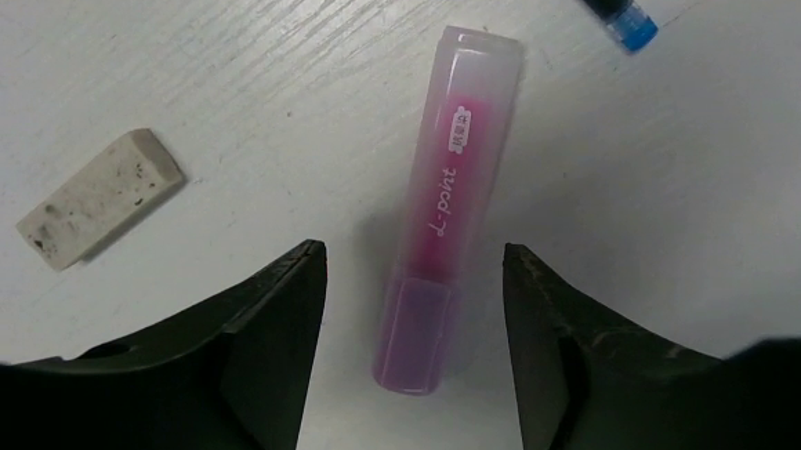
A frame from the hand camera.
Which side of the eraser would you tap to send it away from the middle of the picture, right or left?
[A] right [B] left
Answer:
[A]
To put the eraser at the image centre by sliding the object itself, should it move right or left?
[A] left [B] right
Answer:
[B]
